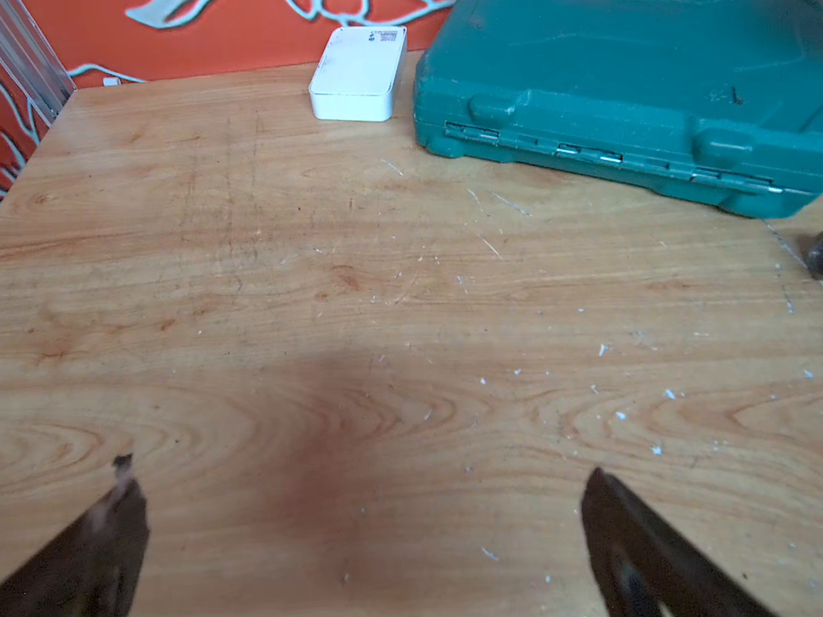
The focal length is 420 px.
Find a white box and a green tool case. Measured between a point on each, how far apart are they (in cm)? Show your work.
White box: at (353, 87), depth ≈ 34.3 cm
Green tool case: at (691, 97), depth ≈ 23.8 cm
Offset in the image plane ≈ 19.6 cm
Depth offset = 34.3 - 23.8 = 10.5 cm
Straight-line distance = √(offset in the image plane² + depth offset²) = √(19.6² + 10.5²) = 22.2 cm
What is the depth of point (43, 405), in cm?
23.9
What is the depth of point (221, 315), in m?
0.258
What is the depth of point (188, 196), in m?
0.325
